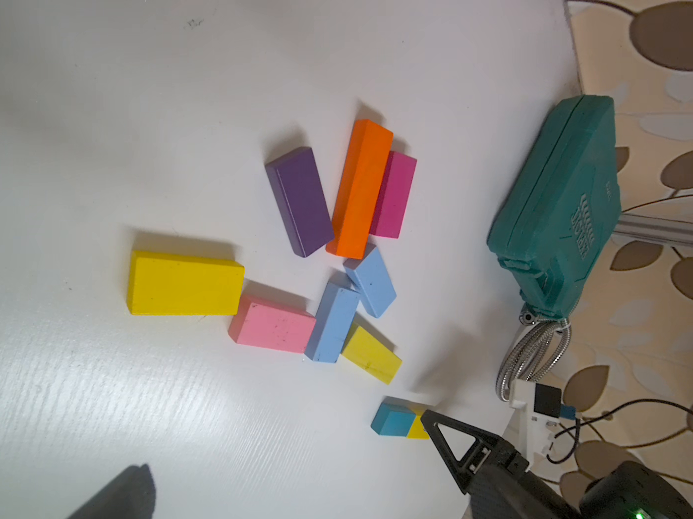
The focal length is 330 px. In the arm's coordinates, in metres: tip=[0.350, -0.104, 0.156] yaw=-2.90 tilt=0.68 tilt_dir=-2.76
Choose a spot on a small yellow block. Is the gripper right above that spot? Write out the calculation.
Small yellow block: pixel (177, 285)
Spot straight below the gripper: (165, 313)
Error right in the picture ≈ 0.005 m
Error up in the picture ≈ 0.019 m
Picture right, in the arm's axes = (cos(yaw), sin(yaw)) = (cos(-2.90), sin(-2.90)) = (-0.971, -0.239)
Picture up, in the arm's axes = (-sin(yaw), cos(yaw)) = (0.239, -0.971)
Move = error right × picture right + error up × picture up = 0.005 × (-0.971, -0.239) + 0.019 × (0.239, -0.971) = (0.000, -0.020) m
New position = tip + move = (0.350, -0.104) + (0.000, -0.020) = (0.350, -0.124) m
Length of the move = √(0.000² + (-0.020)²) = 0.02000 m
Lined up (within 0.02 m)? 0.02000 ≥ 0.02, so no
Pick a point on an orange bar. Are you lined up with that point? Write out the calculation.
Orange bar: pixel (372, 139)
Spot straight below the gripper: (165, 313)
Error right in the picture ≈ 0.145 m
Error up in the picture ≈ 0.090 m
Picture right, in the arm's axes = (cos(yaw), sin(yaw)) = (cos(-2.90), sin(-2.90)) = (-0.971, -0.239)
Picture up, in the arm's axes = (-sin(yaw), cos(yaw)) = (0.239, -0.971)
Move = error right × picture right + error up × picture up = 0.145 × (-0.971, -0.239) + 0.090 × (0.239, -0.971) = (-0.119, -0.122) m
New position = tip + move = (0.350, -0.104) + (-0.119, -0.122) = (0.231, -0.226) m
Length of the move = √((-0.119)² + (-0.122)²) = 0.170 m
Lined up (within 0.02 m)? 0.170 ≥ 0.02, so no
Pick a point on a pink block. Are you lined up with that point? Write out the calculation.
Pink block: pixel (398, 174)
Spot straight below the gripper: (165, 313)
Error right in the picture ≈ 0.175 m
Error up in the picture ≈ 0.068 m
Picture right, in the arm's axes = (cos(yaw), sin(yaw)) = (cos(-2.90), sin(-2.90)) = (-0.971, -0.239)
Picture up, in the arm's axes = (-sin(yaw), cos(yaw)) = (0.239, -0.971)
Move = error right × picture right + error up × picture up = 0.175 × (-0.971, -0.239) + 0.068 × (0.239, -0.971) = (-0.154, -0.108) m
New position = tip + move = (0.350, -0.104) + (-0.154, -0.108) = (0.196, -0.212) m
Length of the move = √((-0.154)² + (-0.108)²) = 0.188 m
Lined up (within 0.02 m)? 0.188 ≥ 0.02, so no
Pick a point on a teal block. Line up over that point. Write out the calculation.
Teal block: pixel (395, 417)
Spot straight below the gripper: (165, 313)
Error right in the picture ≈ 0.211 m
Error up in the picture ≈ -0.172 m
Picture right, in the arm's axes = (cos(yaw), sin(yaw)) = (cos(-2.90), sin(-2.90)) = (-0.971, -0.239)
Picture up, in the arm's axes = (-sin(yaw), cos(yaw)) = (0.239, -0.971)
Move = error right × picture right + error up × picture up = 0.211 × (-0.971, -0.239) + (-0.172) × (0.239, -0.971) = (-0.246, 0.117) m
New position = tip + move = (0.350, -0.104) + (-0.246, 0.117) = (0.104, 0.013) m
Length of the move = √((-0.246)² + 0.117²) = 0.272 m
Lined up already (within 0.02 m)? 0.272 ≥ 0.02, so no
